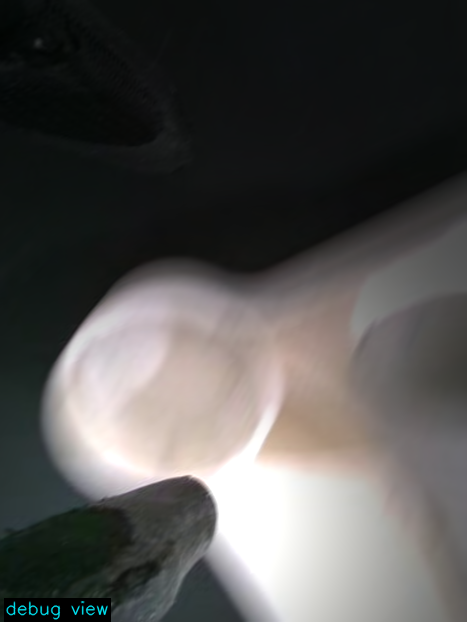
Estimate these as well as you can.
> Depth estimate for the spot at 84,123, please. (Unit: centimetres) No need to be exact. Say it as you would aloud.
eight centimetres
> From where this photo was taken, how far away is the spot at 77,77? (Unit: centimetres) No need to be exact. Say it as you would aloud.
six centimetres
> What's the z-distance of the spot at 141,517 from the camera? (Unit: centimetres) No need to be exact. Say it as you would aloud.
eight centimetres
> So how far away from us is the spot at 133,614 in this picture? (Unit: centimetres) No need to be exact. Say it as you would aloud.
seven centimetres
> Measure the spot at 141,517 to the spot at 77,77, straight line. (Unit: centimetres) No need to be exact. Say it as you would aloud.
seven centimetres
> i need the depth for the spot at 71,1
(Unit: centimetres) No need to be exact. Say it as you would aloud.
six centimetres
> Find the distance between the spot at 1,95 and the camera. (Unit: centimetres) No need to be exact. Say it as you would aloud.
seven centimetres
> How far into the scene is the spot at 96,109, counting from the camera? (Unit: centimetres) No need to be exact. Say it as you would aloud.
seven centimetres
